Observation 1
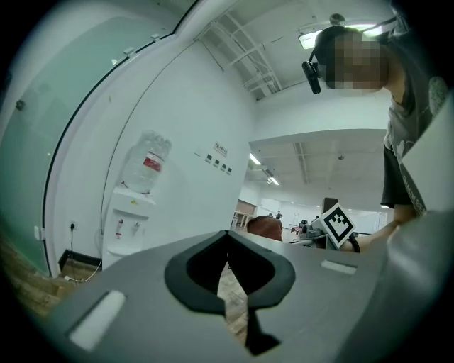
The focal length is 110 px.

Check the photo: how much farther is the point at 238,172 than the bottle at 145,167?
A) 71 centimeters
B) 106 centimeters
B)
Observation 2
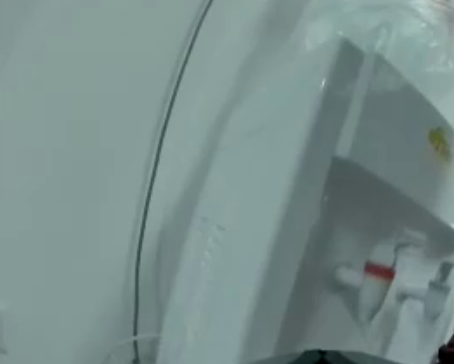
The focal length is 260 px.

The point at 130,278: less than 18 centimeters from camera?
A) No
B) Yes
A)
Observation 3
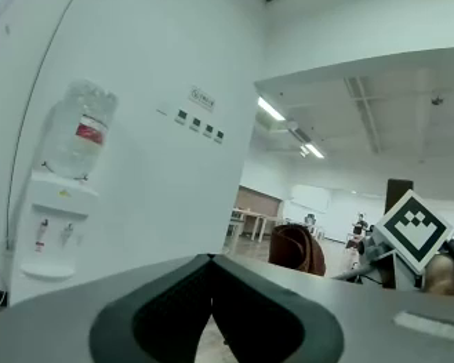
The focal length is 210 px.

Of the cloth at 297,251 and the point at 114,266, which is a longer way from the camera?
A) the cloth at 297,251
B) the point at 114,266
B)
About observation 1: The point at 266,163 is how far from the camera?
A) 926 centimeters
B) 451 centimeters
B)
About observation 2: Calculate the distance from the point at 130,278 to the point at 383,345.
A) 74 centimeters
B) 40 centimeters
B)
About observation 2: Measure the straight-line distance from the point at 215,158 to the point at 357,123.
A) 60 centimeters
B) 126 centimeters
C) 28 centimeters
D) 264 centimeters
C)
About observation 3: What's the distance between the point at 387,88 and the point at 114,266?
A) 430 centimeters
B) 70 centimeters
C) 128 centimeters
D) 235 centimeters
A)
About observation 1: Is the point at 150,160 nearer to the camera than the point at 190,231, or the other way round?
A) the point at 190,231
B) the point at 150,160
B)
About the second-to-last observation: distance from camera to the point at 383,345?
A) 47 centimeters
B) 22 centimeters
B)
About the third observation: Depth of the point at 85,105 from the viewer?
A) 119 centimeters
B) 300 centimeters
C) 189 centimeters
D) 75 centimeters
D)
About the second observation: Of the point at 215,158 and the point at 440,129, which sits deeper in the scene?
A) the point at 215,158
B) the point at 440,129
A)
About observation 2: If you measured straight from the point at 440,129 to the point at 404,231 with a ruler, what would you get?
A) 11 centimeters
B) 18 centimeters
A)
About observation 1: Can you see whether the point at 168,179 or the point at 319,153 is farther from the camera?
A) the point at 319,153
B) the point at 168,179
A)
